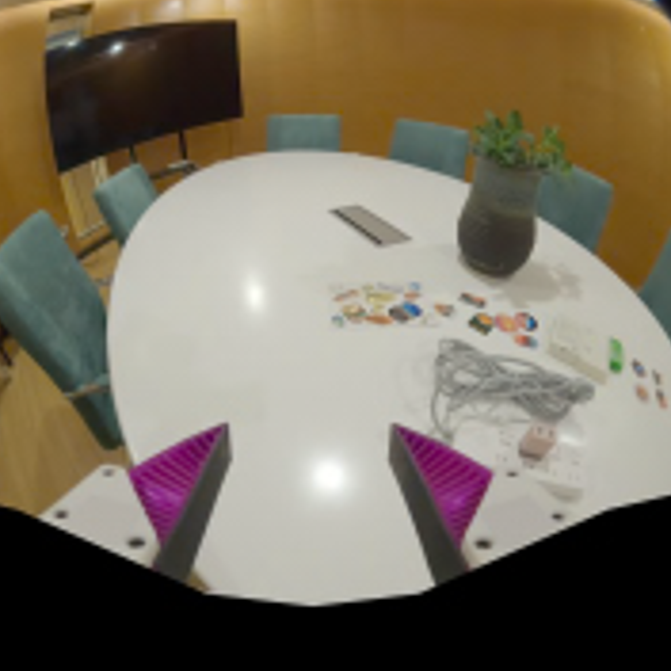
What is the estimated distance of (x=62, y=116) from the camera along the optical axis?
1270mm

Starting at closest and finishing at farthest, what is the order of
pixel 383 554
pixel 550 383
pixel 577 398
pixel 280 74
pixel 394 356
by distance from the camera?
pixel 383 554 → pixel 577 398 → pixel 550 383 → pixel 394 356 → pixel 280 74

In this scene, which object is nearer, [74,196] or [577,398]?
[577,398]

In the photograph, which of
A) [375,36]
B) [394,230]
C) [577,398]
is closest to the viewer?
[577,398]

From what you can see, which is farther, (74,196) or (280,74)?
(280,74)

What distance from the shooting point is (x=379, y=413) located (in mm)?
469

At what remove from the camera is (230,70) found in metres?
1.990

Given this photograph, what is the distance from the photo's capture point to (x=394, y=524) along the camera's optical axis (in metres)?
0.347

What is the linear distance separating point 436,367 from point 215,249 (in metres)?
0.638

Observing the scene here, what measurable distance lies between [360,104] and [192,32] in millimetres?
1812

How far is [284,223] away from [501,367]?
2.452ft

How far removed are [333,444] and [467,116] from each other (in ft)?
10.074

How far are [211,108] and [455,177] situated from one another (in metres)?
1.994

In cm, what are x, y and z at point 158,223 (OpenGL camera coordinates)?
(-61.2, 38.1, -99.2)

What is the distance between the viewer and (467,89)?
2.178m

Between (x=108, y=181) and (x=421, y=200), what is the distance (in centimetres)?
129.3

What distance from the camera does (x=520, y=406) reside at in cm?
46.6

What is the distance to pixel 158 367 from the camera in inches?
20.41

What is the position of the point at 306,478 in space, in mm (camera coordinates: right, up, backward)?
(-33, -182, -394)

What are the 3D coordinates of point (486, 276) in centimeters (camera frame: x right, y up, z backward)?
(36.9, 13.6, -74.6)

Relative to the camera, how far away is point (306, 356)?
21.71 inches

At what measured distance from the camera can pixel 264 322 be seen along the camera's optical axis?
2.022 feet
